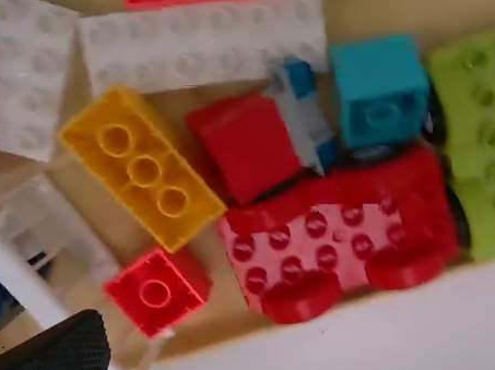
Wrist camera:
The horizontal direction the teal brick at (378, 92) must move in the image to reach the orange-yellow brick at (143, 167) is left.
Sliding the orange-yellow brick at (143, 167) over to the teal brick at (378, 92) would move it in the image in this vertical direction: up.
